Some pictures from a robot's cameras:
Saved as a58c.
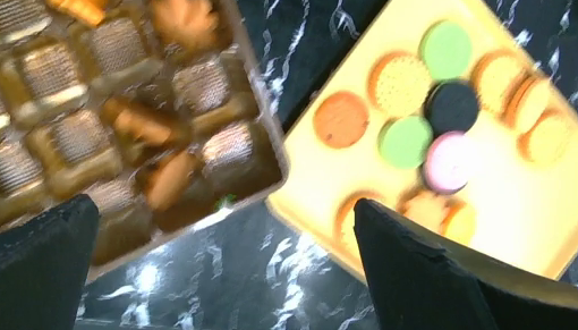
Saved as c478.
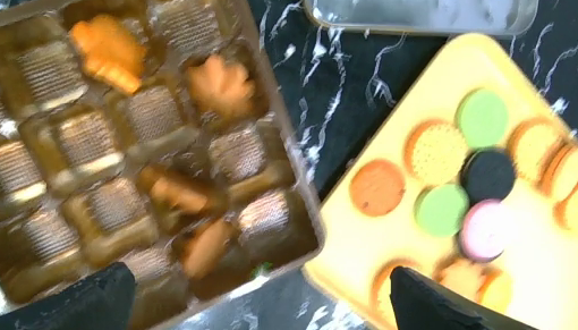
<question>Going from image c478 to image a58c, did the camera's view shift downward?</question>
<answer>yes</answer>
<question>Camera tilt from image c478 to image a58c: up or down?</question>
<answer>down</answer>
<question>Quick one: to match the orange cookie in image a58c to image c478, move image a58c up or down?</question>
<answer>down</answer>
